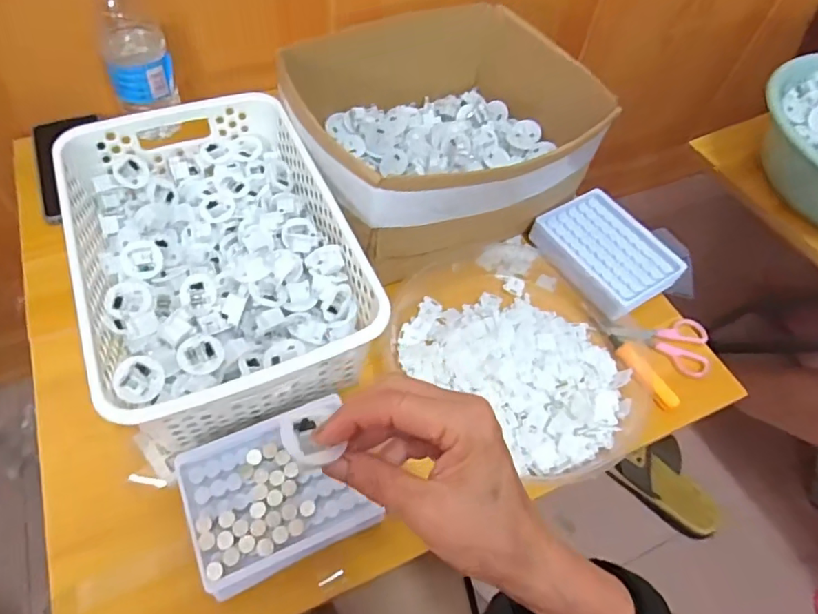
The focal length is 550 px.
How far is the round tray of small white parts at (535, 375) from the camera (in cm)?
51.8
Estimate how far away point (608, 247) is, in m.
0.571
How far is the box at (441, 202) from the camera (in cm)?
58.6
